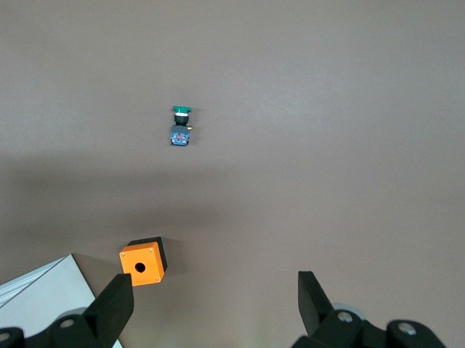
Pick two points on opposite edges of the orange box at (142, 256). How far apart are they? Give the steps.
True size ≈ 9.6 cm
Endpoints: (139, 239), (147, 283)
Size in the image = √((147 - 139)² + (283 - 239)²) = 45 px
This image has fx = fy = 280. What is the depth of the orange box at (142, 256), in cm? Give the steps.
Depth = focal length × true size / size in the image = 280 × 9.6 / 45 = 59.7 cm
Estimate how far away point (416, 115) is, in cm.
59.0
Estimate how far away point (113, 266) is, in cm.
64.4
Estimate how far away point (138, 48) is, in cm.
56.9
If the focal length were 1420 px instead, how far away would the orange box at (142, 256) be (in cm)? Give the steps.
Depth = focal length × true size / size in the image = 1420 × 9.6 / 45 = 302.9 cm
